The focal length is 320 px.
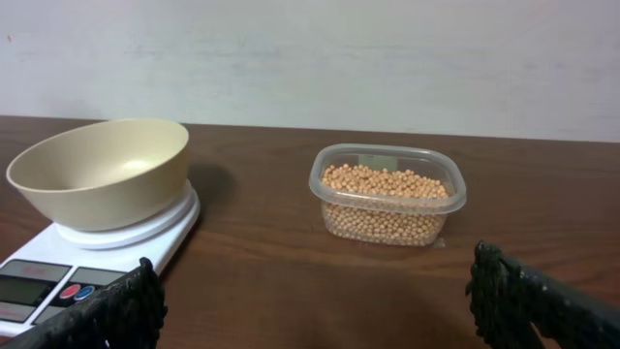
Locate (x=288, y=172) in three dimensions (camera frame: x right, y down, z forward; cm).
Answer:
(-2.9, -0.1, 48.6)

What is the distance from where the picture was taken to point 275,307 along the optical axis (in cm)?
28.2

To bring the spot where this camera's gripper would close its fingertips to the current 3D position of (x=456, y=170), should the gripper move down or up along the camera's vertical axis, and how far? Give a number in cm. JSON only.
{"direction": "up", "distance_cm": 3.8}

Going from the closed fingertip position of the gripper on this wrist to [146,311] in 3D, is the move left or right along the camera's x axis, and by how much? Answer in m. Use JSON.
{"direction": "left", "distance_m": 0.046}

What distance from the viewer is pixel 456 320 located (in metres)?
0.268

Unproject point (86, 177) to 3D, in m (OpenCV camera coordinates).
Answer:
(-0.267, 0.006, 0.378)

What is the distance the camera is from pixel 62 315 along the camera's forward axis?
7.0 centimetres

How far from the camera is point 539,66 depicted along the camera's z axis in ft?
1.702

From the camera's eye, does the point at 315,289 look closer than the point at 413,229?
Yes

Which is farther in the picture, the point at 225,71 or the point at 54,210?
the point at 225,71

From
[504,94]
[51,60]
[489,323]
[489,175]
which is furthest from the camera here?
[51,60]

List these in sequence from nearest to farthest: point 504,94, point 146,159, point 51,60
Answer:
1. point 146,159
2. point 504,94
3. point 51,60

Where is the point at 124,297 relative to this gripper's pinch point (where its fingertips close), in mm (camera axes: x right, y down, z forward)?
(-47, -3, -14)

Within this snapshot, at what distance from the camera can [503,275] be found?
7.7 cm

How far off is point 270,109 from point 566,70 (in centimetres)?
51.5

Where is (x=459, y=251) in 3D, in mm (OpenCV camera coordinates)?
(165, 85, 337)

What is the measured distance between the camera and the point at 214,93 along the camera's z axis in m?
0.621

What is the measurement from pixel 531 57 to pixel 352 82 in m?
0.295

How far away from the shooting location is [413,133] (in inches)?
23.85

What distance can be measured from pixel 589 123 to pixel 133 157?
2.439 ft

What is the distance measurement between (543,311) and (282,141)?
0.534m

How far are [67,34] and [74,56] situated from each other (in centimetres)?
4.1

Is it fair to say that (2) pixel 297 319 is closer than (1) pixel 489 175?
Yes

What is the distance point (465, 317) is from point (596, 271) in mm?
159

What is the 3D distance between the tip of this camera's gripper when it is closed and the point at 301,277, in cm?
22.6

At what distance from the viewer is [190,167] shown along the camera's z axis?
501 mm

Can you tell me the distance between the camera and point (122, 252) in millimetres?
310
